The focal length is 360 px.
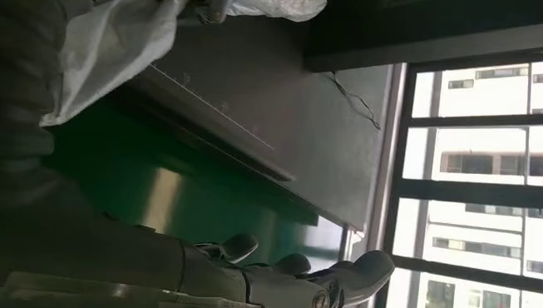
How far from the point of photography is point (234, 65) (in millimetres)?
336

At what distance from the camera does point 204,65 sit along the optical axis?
1.004 ft

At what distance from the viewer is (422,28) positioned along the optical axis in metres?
0.35

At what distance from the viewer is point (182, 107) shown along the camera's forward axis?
0.29m

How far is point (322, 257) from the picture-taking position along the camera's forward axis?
680 millimetres

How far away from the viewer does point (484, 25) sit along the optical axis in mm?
319

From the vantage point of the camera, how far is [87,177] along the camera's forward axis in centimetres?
31.3

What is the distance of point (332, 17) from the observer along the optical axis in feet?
1.40

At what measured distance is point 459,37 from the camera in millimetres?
332
